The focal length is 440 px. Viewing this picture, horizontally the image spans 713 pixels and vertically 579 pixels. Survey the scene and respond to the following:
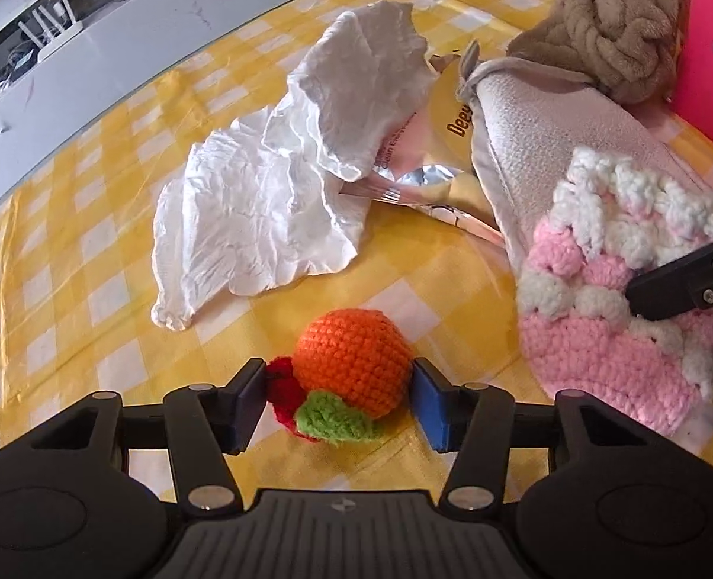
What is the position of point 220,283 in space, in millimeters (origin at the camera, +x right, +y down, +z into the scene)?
(-61, -2, 193)

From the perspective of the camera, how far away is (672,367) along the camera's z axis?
0.116m

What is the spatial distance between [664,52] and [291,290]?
0.225 m

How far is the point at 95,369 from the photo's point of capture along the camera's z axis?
20.0cm

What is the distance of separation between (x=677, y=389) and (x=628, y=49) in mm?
157

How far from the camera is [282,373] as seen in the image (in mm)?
142

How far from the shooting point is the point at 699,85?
0.555 feet

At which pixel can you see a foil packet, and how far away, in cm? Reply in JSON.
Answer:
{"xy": [434, 158], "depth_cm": 17.4}

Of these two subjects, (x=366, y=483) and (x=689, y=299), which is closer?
(x=689, y=299)

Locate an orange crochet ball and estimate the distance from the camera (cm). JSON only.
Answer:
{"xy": [352, 359], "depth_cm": 13.6}

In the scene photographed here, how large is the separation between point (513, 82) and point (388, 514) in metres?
0.171

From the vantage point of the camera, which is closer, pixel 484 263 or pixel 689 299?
pixel 689 299

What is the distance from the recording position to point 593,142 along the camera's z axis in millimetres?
164

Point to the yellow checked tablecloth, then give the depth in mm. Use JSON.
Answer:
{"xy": [44, 247], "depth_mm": 270}

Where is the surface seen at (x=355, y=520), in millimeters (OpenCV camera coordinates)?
(0, 34, 58)

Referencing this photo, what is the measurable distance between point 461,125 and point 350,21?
0.215 feet

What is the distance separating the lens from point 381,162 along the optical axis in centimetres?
18.2

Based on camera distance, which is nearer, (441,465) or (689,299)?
(689,299)

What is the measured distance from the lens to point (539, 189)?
157 millimetres

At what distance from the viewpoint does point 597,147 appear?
0.164m
